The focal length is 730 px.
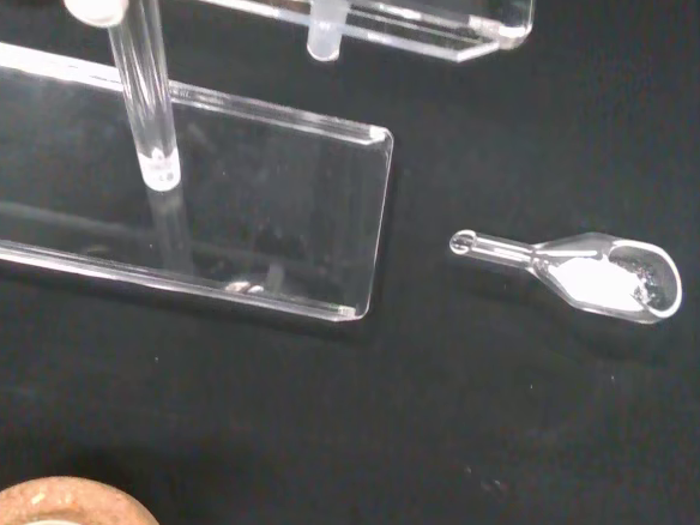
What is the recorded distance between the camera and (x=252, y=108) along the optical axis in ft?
1.117

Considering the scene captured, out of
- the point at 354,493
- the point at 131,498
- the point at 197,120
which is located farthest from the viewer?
the point at 197,120

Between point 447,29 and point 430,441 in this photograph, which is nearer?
point 447,29

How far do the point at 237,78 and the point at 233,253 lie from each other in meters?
0.088

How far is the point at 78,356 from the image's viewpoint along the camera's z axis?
29.2 centimetres

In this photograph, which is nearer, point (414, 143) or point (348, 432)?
point (348, 432)

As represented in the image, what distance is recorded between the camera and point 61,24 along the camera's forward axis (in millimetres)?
338

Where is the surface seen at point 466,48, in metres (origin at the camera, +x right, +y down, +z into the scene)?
(0.024, -0.045, 0.154)

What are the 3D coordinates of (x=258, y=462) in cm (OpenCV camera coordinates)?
(-3.6, 7.9, 29.1)

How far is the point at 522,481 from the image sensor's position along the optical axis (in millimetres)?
306

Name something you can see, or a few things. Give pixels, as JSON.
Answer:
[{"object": "glass scoop", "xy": [587, 276]}]

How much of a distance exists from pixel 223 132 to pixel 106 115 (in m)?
0.051

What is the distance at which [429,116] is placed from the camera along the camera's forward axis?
35.6 cm

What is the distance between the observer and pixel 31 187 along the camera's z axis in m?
0.310

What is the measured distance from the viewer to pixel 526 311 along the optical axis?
33.1cm

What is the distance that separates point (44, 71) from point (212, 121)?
0.250ft

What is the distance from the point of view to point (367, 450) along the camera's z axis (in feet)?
0.982

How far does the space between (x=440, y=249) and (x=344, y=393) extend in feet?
0.262
